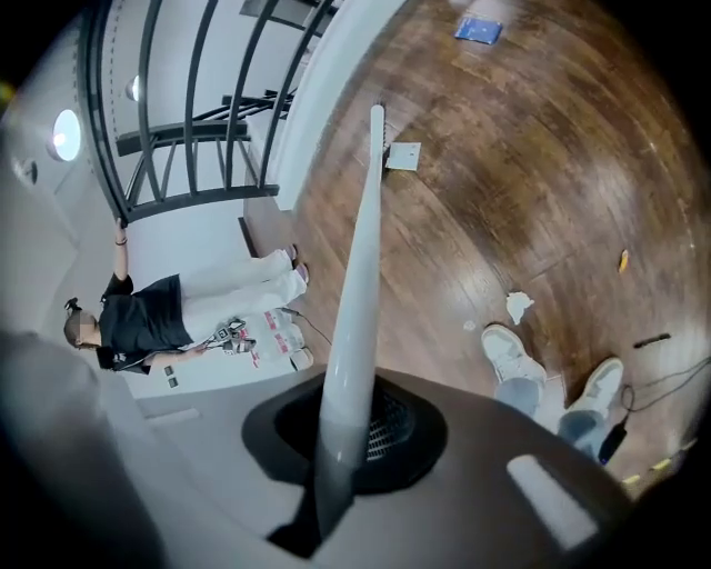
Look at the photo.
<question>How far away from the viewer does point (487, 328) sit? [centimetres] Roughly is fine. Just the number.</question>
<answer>41</answer>
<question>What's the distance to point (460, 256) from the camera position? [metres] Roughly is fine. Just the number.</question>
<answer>0.42</answer>
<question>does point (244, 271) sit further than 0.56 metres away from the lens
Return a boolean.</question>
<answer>true</answer>
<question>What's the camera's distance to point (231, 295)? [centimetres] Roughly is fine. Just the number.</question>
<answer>86</answer>
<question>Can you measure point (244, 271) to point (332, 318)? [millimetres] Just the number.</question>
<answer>634</answer>
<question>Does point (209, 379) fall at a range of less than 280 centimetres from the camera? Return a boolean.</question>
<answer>true</answer>
